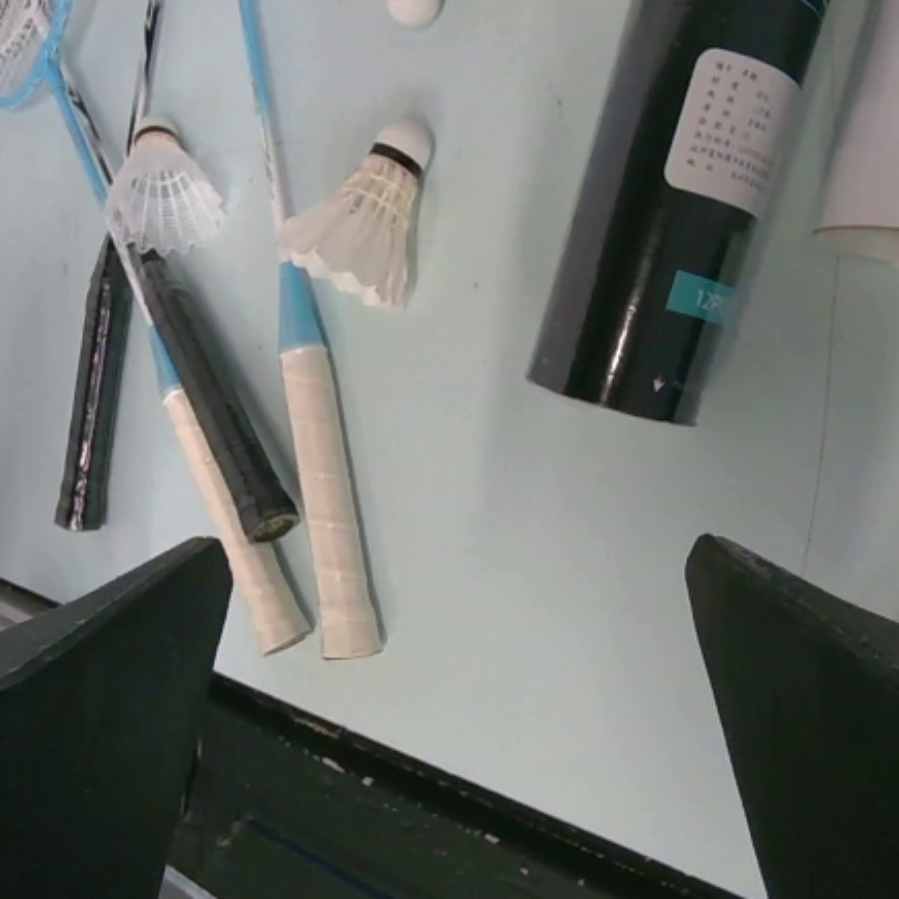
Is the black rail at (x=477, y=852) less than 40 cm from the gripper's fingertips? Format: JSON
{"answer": true}
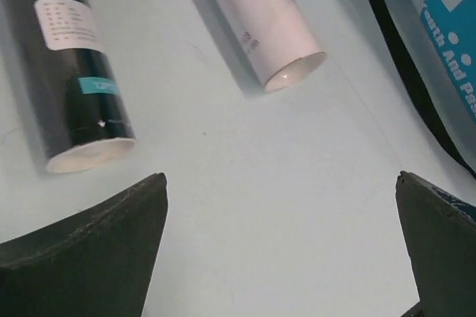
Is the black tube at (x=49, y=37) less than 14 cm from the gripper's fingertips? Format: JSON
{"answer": false}
